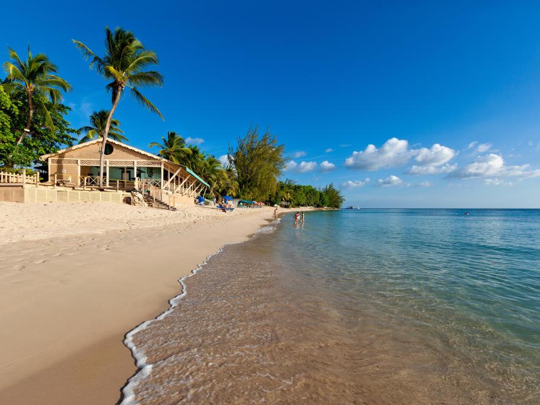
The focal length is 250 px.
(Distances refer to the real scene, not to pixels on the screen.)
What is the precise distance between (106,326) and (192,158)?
1538 inches

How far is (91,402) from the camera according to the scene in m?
2.06

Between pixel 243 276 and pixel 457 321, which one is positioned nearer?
pixel 457 321

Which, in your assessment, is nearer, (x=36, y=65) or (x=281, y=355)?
(x=281, y=355)

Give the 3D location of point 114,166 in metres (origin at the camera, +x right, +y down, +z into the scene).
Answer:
(-15.56, -3.61, 25.60)

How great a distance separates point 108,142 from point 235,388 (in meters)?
28.2

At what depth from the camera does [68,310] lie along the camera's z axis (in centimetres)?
364

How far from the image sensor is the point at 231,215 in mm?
28631

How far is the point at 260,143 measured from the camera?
45.4 m

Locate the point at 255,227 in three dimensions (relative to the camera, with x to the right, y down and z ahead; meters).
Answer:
(-1.14, 2.01, 19.88)

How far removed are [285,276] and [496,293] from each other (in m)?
4.85

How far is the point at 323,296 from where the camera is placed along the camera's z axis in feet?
16.2

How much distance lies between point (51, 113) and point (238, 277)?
30.5 meters

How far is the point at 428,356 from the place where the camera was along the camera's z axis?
2956mm

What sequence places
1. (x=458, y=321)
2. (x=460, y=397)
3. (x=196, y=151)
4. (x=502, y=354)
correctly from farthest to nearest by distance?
(x=196, y=151)
(x=458, y=321)
(x=502, y=354)
(x=460, y=397)

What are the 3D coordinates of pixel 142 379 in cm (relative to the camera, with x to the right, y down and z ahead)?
(-117, 164, 234)

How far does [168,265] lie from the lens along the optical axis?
21.4 feet

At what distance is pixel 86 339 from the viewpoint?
302 cm

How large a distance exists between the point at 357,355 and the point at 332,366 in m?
0.42

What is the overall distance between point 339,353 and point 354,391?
0.66 meters

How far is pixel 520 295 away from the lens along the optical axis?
5.47m

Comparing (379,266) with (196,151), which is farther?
(196,151)

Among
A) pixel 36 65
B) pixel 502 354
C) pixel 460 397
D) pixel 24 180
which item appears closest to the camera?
pixel 460 397
